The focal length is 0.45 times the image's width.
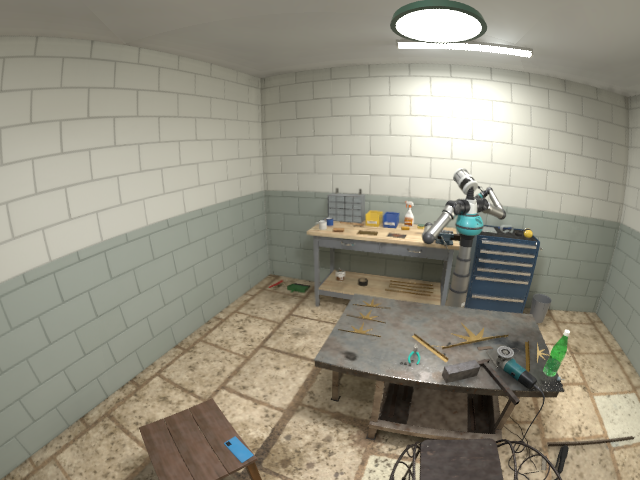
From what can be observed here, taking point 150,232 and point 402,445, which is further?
point 150,232

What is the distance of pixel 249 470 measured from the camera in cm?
107.4

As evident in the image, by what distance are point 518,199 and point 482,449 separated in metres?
2.564

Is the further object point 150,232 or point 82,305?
point 150,232

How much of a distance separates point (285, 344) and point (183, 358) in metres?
0.970

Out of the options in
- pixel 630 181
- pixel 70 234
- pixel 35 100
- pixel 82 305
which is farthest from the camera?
pixel 630 181

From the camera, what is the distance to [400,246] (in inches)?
104.98

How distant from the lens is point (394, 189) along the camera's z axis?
10.210 ft

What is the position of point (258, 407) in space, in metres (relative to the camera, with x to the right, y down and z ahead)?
(-0.446, 1.214, 1.828)

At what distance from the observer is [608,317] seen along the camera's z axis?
7.007 ft

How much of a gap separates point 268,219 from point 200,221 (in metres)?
1.242

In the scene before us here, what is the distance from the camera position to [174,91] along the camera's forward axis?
6.933 ft

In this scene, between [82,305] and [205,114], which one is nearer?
[82,305]

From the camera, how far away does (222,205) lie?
299.2cm

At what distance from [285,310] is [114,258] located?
189.8 centimetres

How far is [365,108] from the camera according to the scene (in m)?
2.955

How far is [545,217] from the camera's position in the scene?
2519mm

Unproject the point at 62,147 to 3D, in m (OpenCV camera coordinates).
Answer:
(-1.681, -0.604, 1.294)

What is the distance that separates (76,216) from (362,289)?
9.013ft

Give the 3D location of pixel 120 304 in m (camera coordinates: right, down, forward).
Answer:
(-1.575, 0.509, 1.875)

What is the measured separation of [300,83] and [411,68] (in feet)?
4.309

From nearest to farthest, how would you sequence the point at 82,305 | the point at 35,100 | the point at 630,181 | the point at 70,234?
the point at 35,100, the point at 70,234, the point at 82,305, the point at 630,181

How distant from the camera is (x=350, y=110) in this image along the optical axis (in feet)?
9.914
